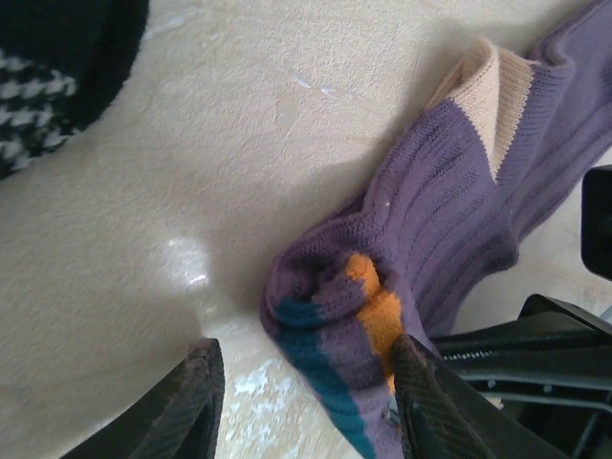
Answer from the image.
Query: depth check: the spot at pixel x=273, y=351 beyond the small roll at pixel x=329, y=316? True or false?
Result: True
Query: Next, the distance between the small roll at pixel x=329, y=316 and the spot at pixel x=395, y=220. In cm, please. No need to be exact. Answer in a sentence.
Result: The 3D distance between the small roll at pixel x=329, y=316 and the spot at pixel x=395, y=220 comes to 4 centimetres.
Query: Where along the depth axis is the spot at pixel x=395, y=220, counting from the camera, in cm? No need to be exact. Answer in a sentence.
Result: Along the camera's viewing axis, the spot at pixel x=395, y=220 is 11 centimetres out.
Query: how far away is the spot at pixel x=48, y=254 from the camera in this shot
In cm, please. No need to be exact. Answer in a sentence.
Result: Along the camera's viewing axis, the spot at pixel x=48, y=254 is 7 centimetres out.
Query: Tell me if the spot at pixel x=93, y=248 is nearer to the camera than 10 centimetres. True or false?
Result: True
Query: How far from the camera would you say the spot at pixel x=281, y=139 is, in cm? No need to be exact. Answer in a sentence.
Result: From where the picture was taken, the spot at pixel x=281, y=139 is about 10 centimetres away.
